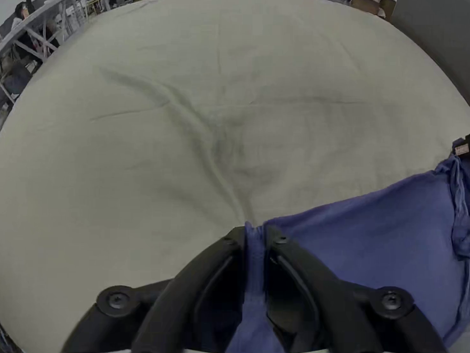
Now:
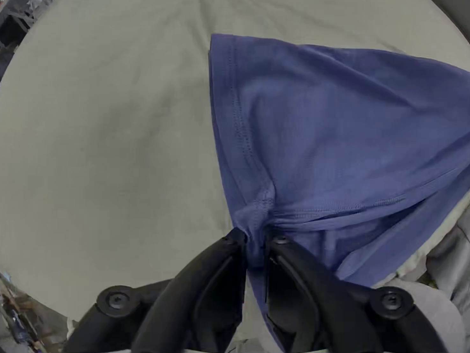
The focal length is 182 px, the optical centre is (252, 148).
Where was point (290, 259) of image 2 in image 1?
on the gripper
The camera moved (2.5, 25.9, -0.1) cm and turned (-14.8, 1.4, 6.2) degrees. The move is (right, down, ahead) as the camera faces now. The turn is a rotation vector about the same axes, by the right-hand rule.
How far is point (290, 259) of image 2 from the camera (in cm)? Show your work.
In image 1: it moves with the camera, so can't triangulate
Depth by eye ≈ 9.6 cm
